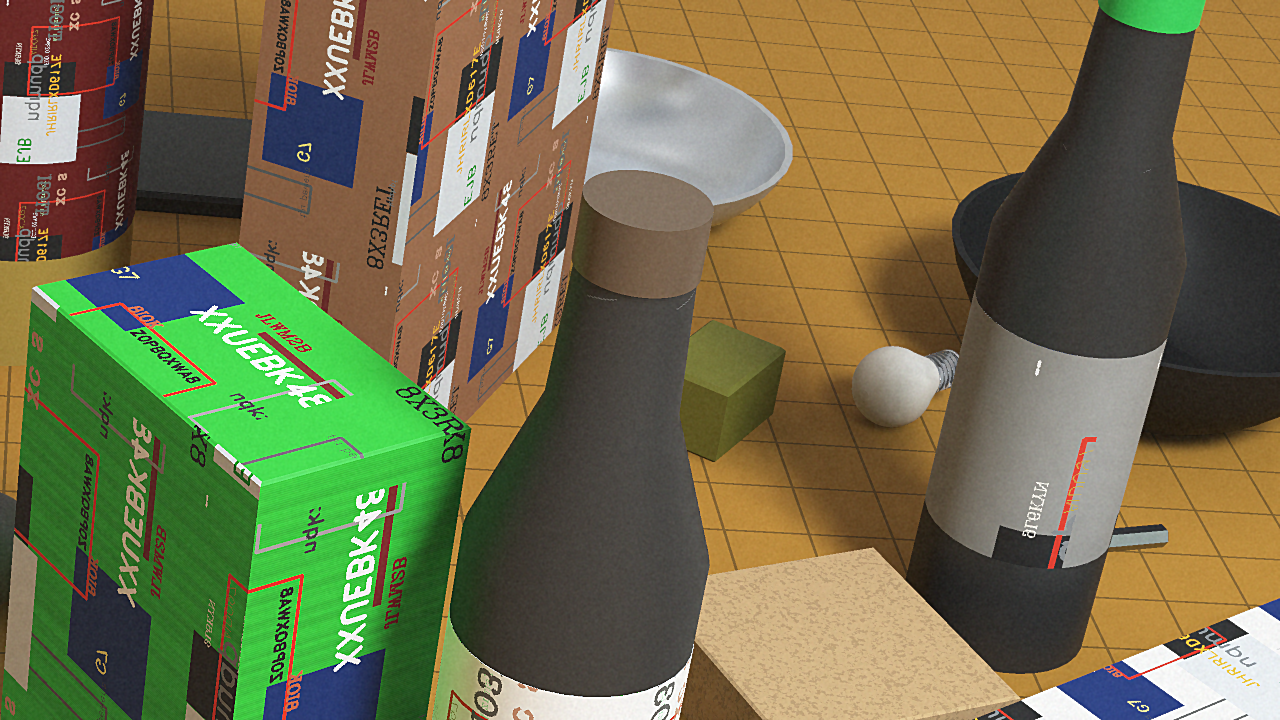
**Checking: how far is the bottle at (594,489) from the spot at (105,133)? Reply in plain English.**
Measured point to point, the bottle at (594,489) and the spot at (105,133) are 36.2 cm apart.

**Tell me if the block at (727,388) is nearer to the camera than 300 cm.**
yes

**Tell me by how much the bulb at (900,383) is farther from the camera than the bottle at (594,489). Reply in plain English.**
The difference in camera distance, the bulb at (900,383) minus the bottle at (594,489), is 37.1 cm.

